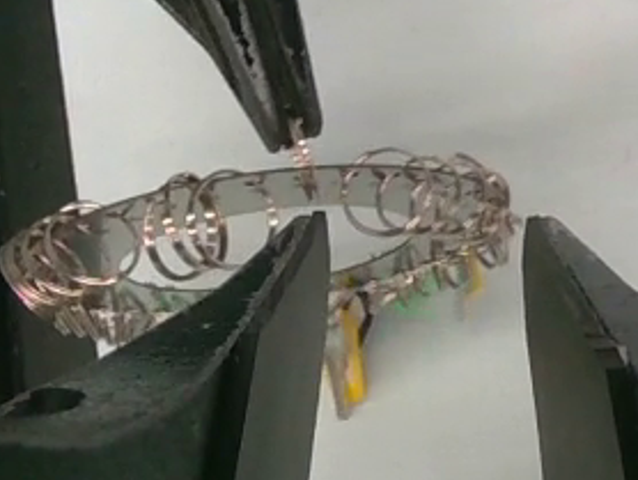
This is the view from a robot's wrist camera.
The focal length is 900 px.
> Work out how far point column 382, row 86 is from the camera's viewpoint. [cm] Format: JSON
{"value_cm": 43.7}
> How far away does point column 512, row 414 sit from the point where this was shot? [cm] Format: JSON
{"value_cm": 39.2}
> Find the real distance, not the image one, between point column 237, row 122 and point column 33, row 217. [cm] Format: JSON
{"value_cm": 10.0}
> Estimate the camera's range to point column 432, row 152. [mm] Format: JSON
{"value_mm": 427}
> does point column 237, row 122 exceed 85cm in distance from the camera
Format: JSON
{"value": false}
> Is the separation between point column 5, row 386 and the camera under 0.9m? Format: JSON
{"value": true}
